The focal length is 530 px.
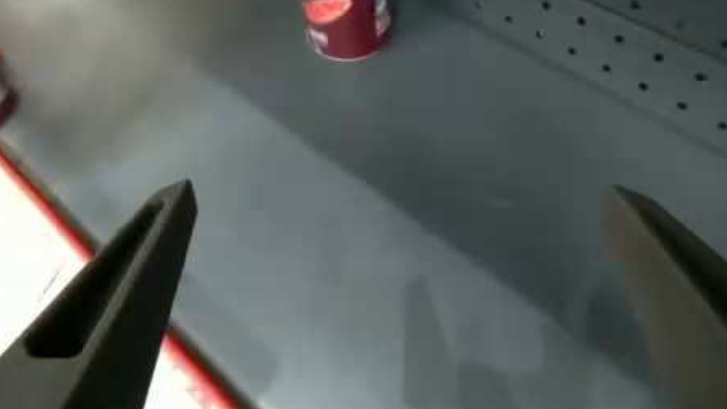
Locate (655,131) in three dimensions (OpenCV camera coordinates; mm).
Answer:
(196, -49, 352)

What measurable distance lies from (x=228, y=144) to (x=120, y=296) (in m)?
0.314

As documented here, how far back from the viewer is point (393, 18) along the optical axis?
43.0cm

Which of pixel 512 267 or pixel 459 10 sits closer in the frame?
pixel 512 267

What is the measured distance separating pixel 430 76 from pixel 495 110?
56 mm

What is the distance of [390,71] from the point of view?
1.321 ft

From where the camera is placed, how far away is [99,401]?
0.076m

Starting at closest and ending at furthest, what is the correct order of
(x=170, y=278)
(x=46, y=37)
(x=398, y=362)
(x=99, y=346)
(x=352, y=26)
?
(x=99, y=346), (x=170, y=278), (x=398, y=362), (x=352, y=26), (x=46, y=37)

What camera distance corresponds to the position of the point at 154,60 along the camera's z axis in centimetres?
44.2

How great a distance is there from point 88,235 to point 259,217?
0.393ft

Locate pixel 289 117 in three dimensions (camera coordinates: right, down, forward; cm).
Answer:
(-5.5, -6.5, 39.4)

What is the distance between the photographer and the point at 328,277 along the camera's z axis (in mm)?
325

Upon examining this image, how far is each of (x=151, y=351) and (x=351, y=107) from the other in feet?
1.027

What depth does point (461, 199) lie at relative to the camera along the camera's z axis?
341mm

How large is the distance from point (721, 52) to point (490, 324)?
20.5 cm

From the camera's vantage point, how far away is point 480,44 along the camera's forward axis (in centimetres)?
40.7

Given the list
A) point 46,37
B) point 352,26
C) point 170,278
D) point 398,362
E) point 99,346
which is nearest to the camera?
point 99,346

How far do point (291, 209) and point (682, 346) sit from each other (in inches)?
11.11

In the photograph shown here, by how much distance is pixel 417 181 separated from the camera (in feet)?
1.151

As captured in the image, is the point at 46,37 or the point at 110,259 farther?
the point at 46,37

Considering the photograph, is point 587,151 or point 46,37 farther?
point 46,37

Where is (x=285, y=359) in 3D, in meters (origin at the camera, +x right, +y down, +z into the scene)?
(-0.045, 0.090, 0.303)

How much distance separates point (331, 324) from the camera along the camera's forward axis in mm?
310
